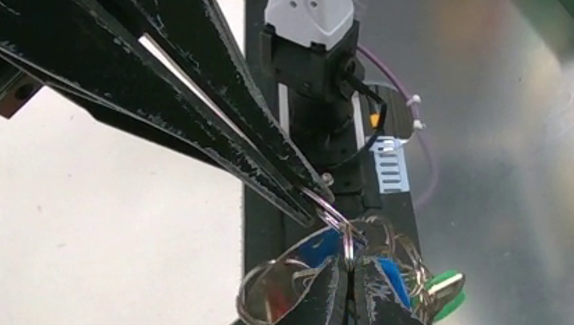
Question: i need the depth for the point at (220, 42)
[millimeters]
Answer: The camera is 145 mm from the point at (220, 42).

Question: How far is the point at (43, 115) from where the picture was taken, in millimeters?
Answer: Estimated at 683 mm.

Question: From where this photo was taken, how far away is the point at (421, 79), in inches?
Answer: About 27 in from the camera.

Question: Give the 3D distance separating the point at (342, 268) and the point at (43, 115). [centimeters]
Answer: I get 62 cm.

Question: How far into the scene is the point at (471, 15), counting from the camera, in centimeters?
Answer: Its depth is about 74 cm.

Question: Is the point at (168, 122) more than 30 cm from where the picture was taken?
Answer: No.

